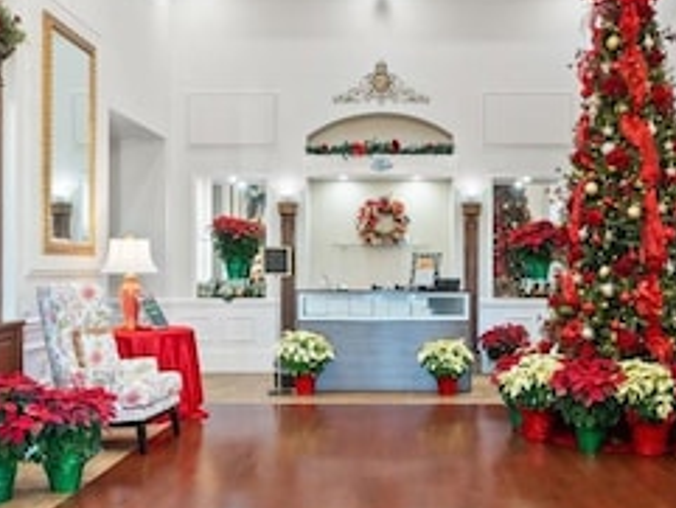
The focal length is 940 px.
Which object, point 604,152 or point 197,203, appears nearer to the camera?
point 604,152

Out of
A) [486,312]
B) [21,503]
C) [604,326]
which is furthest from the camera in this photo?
[486,312]

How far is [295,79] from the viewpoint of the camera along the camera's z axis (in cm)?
1096

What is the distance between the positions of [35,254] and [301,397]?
120 inches

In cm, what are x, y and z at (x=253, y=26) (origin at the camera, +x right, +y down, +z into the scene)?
(-95, -261, 1101)

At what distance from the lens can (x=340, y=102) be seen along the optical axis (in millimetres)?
10930

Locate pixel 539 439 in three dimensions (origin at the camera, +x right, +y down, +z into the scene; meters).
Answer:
(1.44, 1.32, 6.54)

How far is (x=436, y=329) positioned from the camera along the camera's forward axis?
9.32 meters

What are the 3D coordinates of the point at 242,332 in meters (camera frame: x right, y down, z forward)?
(-1.07, 0.90, 10.70)

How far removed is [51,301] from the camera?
236 inches

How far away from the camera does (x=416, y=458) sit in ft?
19.9

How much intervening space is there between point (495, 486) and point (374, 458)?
1056 mm

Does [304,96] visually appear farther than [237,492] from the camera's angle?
Yes

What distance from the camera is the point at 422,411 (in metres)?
8.03

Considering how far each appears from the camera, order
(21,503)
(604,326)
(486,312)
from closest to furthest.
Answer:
(21,503) < (604,326) < (486,312)

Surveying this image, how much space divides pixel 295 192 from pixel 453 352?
3031mm

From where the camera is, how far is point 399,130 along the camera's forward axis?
36.1 ft

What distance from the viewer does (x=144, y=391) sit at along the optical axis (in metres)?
6.42

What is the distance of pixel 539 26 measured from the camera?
10859 millimetres

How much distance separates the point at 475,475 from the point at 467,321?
4.30 meters

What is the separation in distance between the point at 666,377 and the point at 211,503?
3.08 m

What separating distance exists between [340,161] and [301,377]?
114 inches

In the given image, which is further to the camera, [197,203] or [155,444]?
[197,203]
